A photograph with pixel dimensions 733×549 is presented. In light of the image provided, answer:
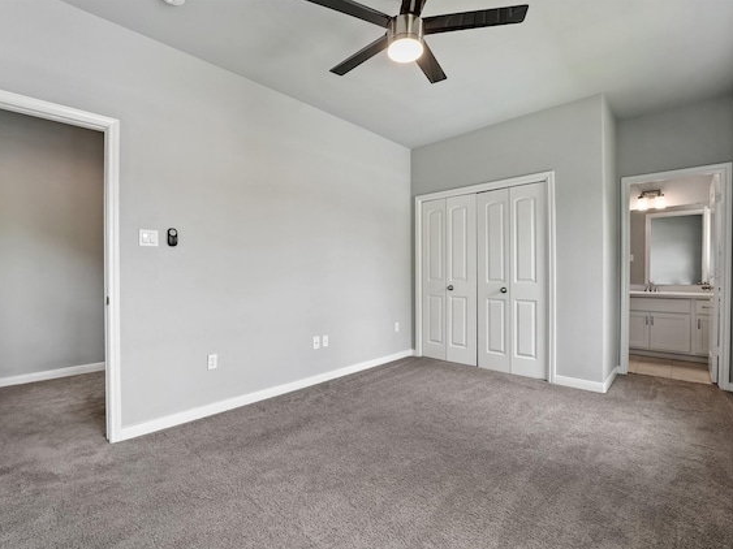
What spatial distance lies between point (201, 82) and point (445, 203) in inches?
114

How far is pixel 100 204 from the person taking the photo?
4.30 meters

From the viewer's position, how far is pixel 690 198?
16.0 ft

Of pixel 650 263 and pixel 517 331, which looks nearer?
pixel 517 331

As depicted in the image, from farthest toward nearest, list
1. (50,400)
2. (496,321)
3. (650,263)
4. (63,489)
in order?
(650,263), (496,321), (50,400), (63,489)

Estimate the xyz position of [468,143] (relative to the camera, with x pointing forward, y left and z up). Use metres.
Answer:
(4.31, -1.19, 1.54)

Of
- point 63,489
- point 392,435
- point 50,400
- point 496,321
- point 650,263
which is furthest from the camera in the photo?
point 650,263

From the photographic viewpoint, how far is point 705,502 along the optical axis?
178 cm

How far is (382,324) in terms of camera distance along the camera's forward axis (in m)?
4.45

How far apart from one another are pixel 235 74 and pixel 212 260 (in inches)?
61.4

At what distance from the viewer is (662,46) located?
2.69 m

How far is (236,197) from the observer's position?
3044 millimetres

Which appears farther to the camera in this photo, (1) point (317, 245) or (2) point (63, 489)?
(1) point (317, 245)

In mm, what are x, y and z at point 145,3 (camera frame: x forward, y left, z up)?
(2208, 1350, 1653)

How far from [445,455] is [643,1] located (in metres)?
3.01

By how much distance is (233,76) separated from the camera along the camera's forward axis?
119 inches

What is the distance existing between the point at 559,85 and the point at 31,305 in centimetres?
566

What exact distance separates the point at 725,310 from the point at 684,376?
0.86 metres

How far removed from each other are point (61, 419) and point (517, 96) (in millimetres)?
4690

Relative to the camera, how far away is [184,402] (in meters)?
2.74

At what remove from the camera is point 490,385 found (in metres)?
3.61

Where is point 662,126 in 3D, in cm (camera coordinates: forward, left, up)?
(383, -307, 153)

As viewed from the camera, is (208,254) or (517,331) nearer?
(208,254)
